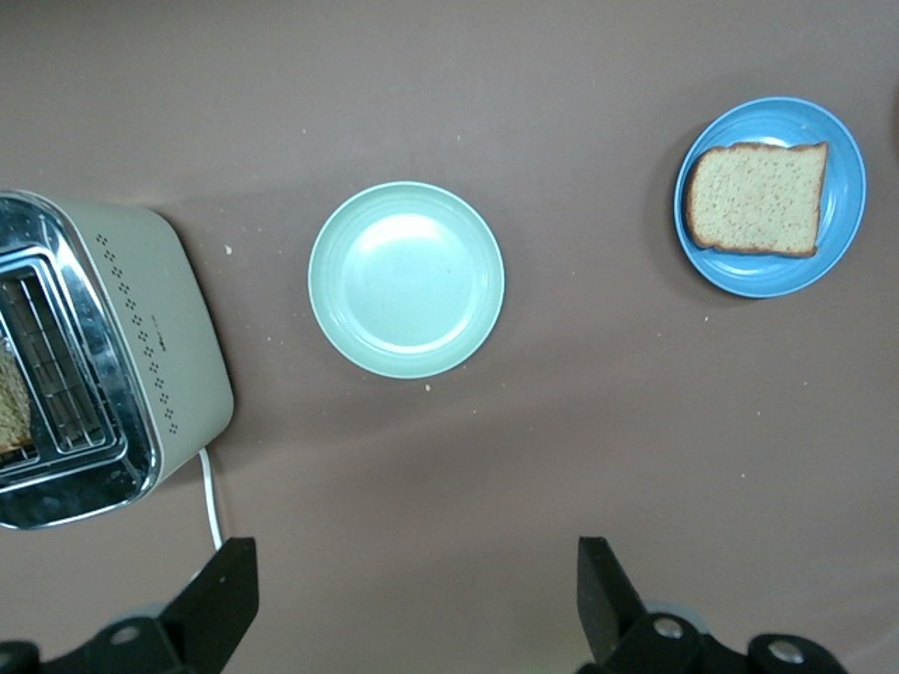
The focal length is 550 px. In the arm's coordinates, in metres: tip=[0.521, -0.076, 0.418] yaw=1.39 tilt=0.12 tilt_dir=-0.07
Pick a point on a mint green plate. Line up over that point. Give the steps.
Mint green plate: pixel (406, 280)
Where the gripper would land: (439, 322)
Offset right in the picture: about -0.034 m
Offset up in the picture: about 0.045 m
Picture right, in the arm's axes = (cos(yaw), sin(yaw)) = (cos(1.39), sin(1.39)) = (0.180, 0.984)
Picture up, in the arm's axes = (-sin(yaw), cos(yaw)) = (-0.984, 0.180)
Move = offset right * picture right + offset up * picture up = -0.034 * (0.180, 0.984) + 0.045 * (-0.984, 0.180) = (-0.050, -0.025) m
Goal = tip + move = (0.521, -0.076) + (-0.050, -0.025) = (0.471, -0.101) m
Distance to move = sqrt((-0.050)^2 + (-0.025)^2) = 0.056 m
Already lined up (within 0.02 m)? 0.056 >= 0.02, so no
